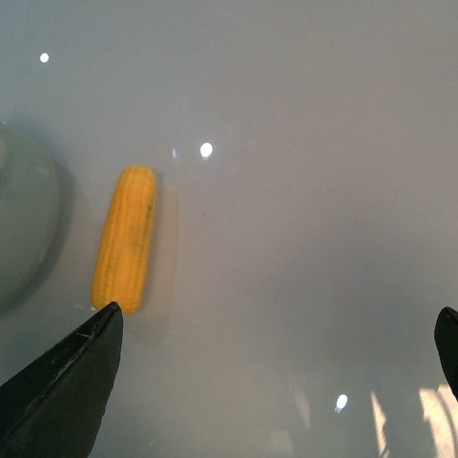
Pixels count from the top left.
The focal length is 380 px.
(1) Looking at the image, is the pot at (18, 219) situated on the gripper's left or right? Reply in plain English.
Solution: The pot at (18, 219)? left.
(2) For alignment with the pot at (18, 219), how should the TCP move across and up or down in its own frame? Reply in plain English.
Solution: Go 0.245 m left and 0.113 m down.
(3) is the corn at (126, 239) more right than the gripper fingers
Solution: No.
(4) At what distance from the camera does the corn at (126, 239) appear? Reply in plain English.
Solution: Estimated at 0.379 m.
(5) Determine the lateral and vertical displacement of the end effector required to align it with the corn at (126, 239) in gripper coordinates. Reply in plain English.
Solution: It's 0.129 m left and 0.125 m down.
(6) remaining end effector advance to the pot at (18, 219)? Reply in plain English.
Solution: 0.267 m forward.
